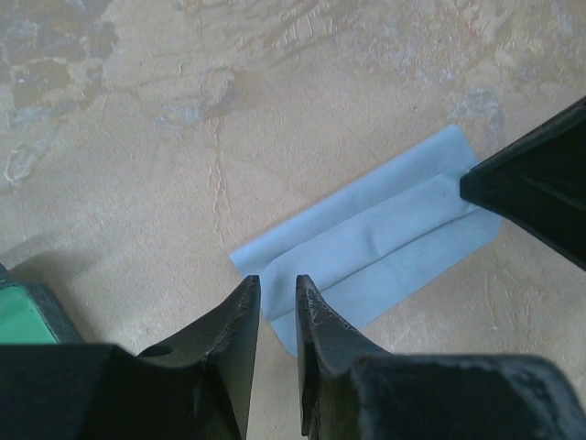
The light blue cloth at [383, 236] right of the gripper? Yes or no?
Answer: yes
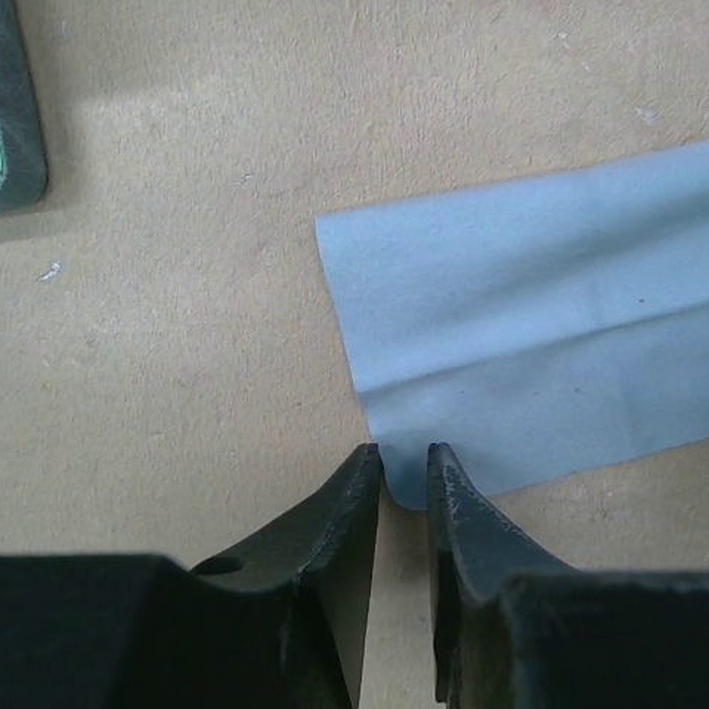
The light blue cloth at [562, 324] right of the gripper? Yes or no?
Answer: yes
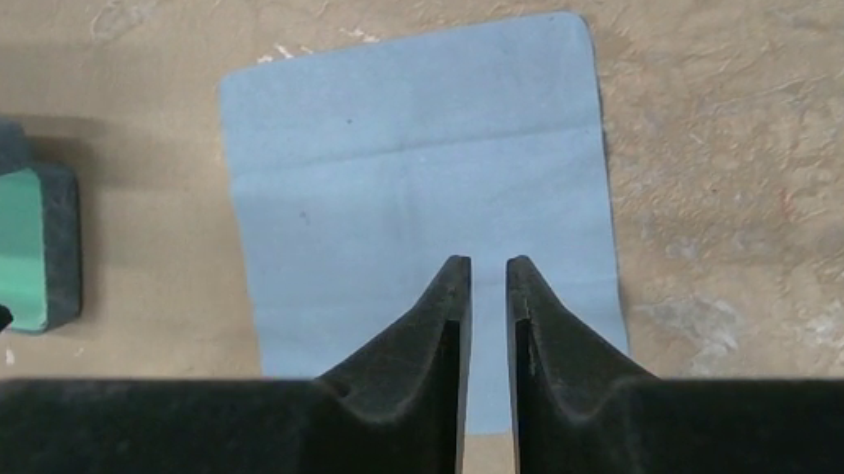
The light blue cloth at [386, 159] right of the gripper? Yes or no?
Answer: no
